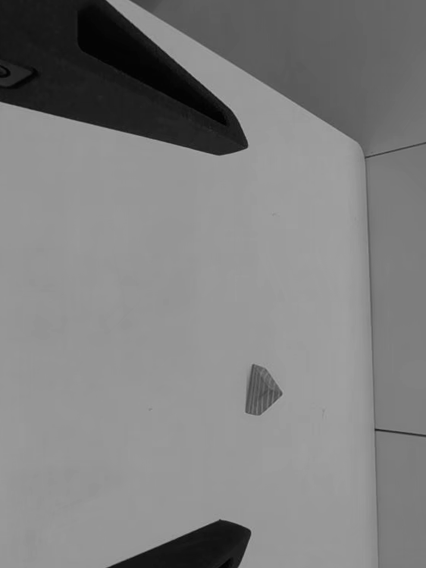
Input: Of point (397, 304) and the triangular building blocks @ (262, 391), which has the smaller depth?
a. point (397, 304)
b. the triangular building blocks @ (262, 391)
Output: b. the triangular building blocks @ (262, 391)
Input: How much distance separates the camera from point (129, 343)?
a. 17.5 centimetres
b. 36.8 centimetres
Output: b. 36.8 centimetres
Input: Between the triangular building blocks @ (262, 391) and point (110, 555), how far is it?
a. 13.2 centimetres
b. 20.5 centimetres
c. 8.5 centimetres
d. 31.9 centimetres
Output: b. 20.5 centimetres
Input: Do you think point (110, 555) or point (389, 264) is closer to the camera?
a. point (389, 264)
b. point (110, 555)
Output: b. point (110, 555)
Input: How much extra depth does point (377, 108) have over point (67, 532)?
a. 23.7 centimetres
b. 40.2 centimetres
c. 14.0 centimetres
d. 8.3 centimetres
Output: b. 40.2 centimetres
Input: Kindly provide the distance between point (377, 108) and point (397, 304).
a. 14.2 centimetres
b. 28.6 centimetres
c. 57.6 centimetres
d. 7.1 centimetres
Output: b. 28.6 centimetres
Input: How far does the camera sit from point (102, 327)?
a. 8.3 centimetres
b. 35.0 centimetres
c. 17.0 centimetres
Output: b. 35.0 centimetres
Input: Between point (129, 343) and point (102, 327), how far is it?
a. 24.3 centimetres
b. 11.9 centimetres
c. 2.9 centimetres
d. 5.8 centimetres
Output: c. 2.9 centimetres
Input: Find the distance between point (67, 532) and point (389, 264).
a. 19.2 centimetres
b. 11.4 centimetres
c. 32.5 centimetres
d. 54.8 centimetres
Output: d. 54.8 centimetres
